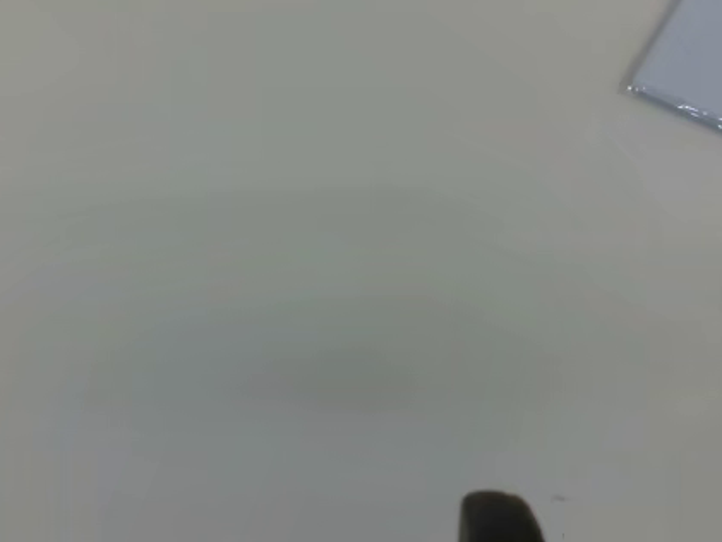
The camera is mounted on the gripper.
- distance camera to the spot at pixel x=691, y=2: 0.580 meters
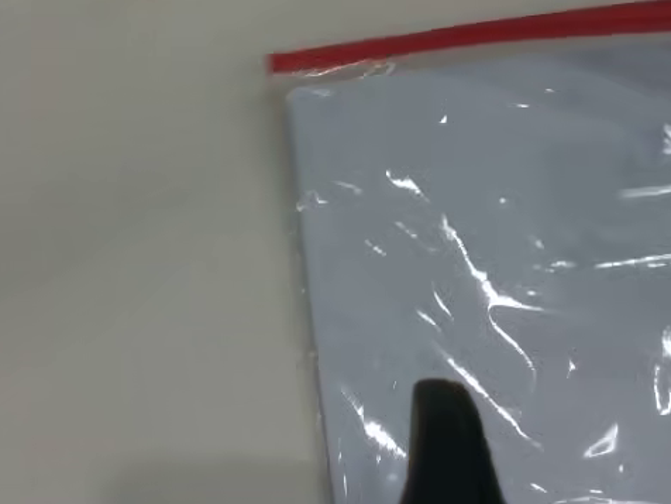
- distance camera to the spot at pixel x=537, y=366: 0.388 meters
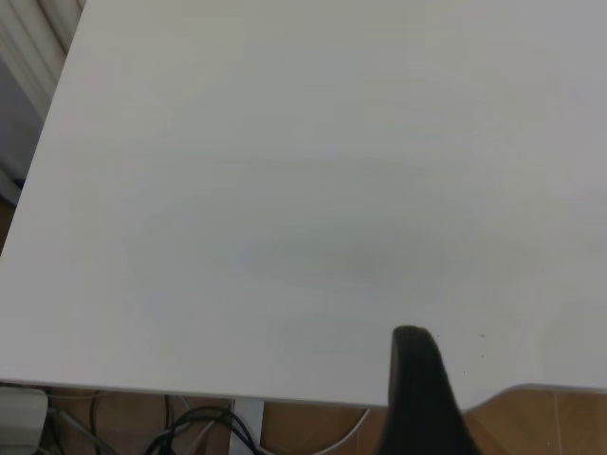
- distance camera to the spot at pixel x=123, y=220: 0.499 meters
